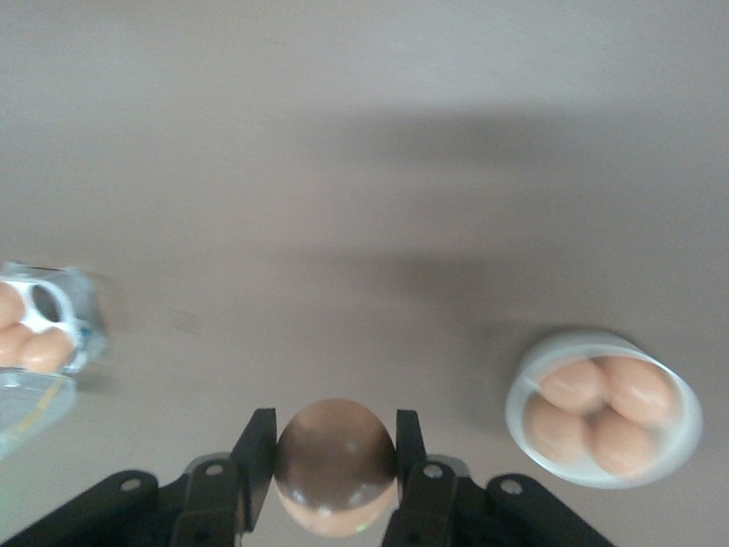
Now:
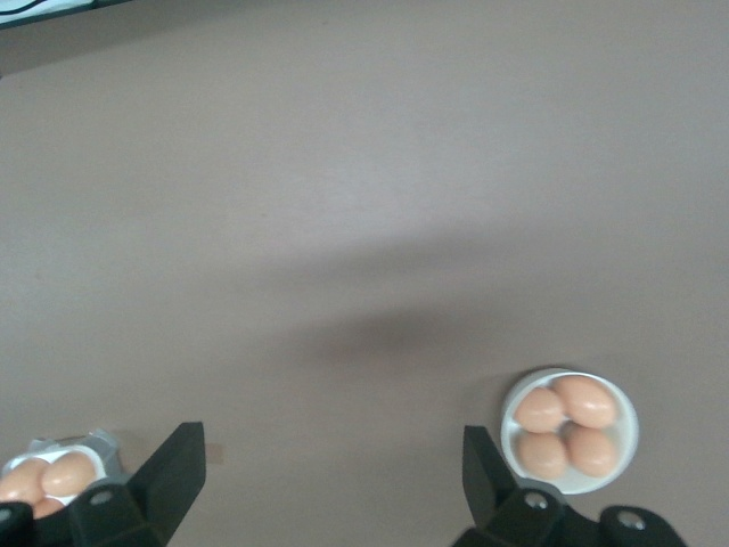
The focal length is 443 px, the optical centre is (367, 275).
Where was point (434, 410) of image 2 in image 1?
[440, 341]
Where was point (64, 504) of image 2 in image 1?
[36, 333]
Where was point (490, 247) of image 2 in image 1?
[576, 153]
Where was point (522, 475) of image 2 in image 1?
[522, 444]
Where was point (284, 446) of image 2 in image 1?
[262, 333]
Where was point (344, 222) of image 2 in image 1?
[377, 73]
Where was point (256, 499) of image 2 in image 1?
[228, 377]
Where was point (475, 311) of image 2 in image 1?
[527, 236]
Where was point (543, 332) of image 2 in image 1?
[611, 285]
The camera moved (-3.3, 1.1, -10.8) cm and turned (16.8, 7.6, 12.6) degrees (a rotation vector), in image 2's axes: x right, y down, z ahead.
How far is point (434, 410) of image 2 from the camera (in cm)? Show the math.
Match in image 1: (440, 341)
Lens distortion: small
With the camera's turn undone = (440, 341) rotated by (-16.8, -7.6, -12.6) degrees = (413, 468)
Disparity in y = 468 − 410 = 58 px
Pixels from centre = 468 − 275 = 193 px
Depth = (focal length × move down − pixels from centre × move ahead) / disparity = (443 × 1.1 − 193 × (-10.8)) / 58 = (487.3 − (-2084.4)) / 58 = 2571.7 / 58 = 44.3 cm
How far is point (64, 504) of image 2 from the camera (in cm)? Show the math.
Match in image 1: (36, 333)
Lens distortion: small
With the camera's turn undone = (36, 333) rotated by (-16.8, -7.6, -12.6) degrees = (-74, 593)
Disparity in x = -74 − 64 = -138 px
Pixels from centre = -74 − 367 = -441 px
Depth = (focal length × move right − pixels from centre × move ahead) / disparity = (443 × (-3.3) − (-441) × (-10.8)) / (-138) = (-1461.9 − 4762.8) / (-138) = -6224.7 / (-138) = 45.1 cm
